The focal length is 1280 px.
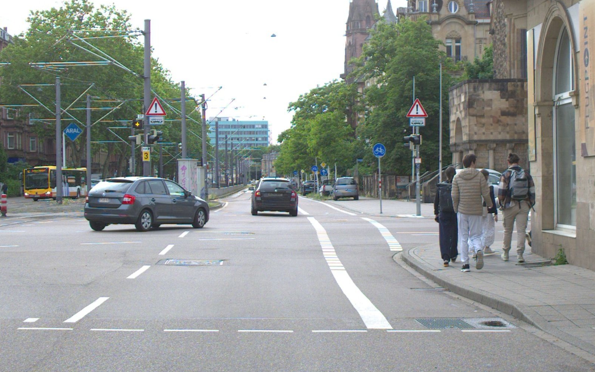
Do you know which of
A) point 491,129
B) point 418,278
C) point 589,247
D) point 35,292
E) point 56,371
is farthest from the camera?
point 491,129

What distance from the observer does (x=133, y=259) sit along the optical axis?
903 inches

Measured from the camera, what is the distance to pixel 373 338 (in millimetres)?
11886

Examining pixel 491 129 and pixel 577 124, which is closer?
pixel 577 124

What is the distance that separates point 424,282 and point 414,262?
3.78 metres

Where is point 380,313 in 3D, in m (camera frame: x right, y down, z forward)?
(0.92, 1.40, 14.18)

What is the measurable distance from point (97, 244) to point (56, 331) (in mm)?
15487

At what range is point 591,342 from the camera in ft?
37.9

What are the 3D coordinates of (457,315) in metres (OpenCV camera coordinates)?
(1.75, 1.41, 14.04)

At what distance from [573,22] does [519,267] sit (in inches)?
154

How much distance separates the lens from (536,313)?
1337 cm

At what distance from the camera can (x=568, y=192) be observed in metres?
21.1

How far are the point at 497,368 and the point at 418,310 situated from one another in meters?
4.60

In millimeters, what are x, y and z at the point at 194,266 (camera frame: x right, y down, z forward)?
(-1747, 1367, 21730)

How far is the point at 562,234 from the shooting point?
20233mm

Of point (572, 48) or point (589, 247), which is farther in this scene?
point (572, 48)

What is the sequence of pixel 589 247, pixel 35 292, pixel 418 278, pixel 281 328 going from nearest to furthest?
pixel 281 328 → pixel 35 292 → pixel 589 247 → pixel 418 278

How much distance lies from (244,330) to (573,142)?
1025 cm

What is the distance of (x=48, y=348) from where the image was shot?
1084cm

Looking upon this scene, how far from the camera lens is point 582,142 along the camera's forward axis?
21.1 m

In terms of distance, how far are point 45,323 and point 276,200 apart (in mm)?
35016

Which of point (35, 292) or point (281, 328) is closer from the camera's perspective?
point (281, 328)

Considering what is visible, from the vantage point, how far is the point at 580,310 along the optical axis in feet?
44.0
